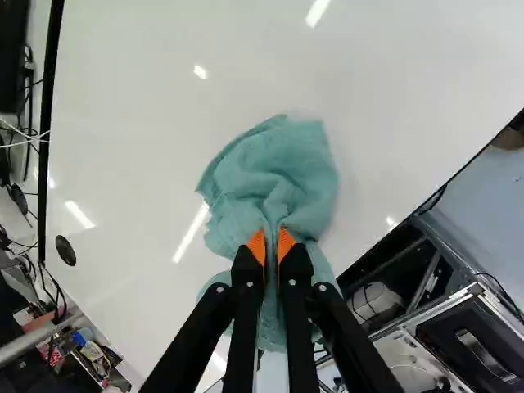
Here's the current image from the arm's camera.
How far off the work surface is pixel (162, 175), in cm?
Its height is 0.0 cm.

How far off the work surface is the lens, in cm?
The camera is at 22.5 cm.

